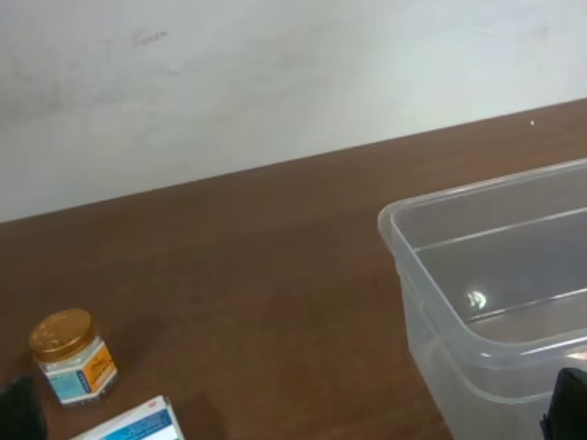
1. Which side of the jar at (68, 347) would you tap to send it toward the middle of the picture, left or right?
Left
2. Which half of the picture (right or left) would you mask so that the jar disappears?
Left
